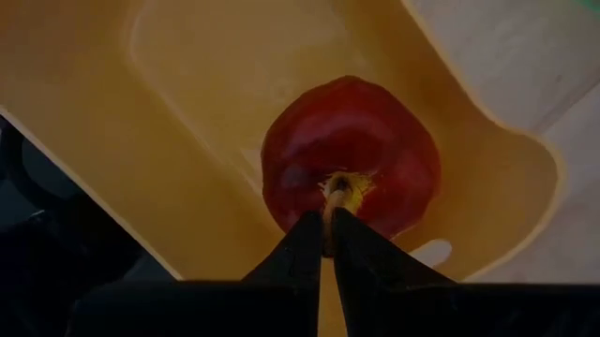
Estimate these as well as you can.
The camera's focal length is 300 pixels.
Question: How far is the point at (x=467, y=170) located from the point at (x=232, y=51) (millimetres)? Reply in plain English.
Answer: About 141 mm apart.

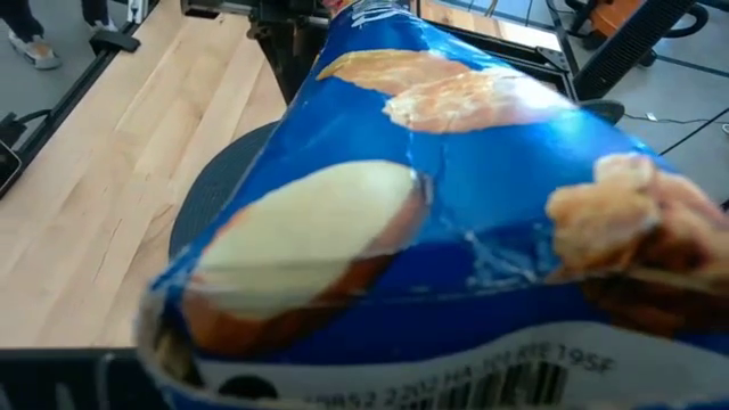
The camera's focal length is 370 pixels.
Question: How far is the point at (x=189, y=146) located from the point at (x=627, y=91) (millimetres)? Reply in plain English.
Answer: About 2875 mm apart.

